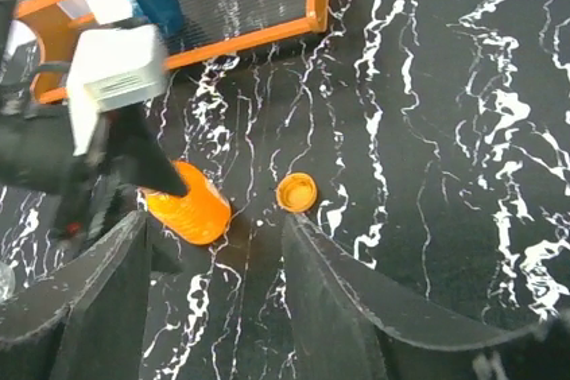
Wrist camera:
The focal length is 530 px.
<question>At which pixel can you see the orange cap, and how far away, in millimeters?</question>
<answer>(294, 190), 547 mm</answer>
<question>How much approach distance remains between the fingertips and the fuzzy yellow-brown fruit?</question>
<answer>This image doesn't seem to have a fuzzy yellow-brown fruit in it.</answer>
